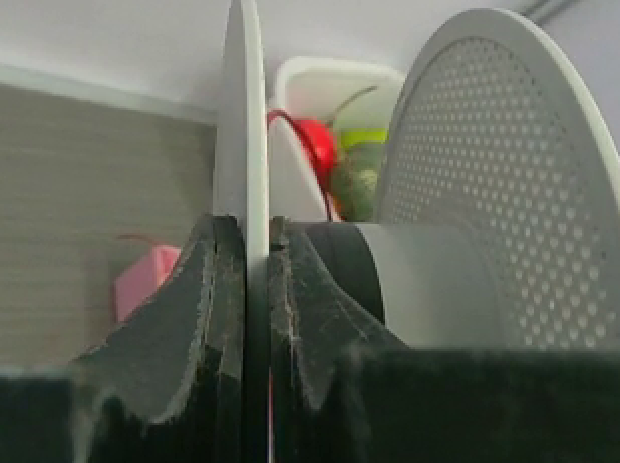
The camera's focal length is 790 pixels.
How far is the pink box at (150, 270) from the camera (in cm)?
74.4
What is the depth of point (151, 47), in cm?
86.4
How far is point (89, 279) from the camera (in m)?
0.724
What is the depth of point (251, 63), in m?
0.157
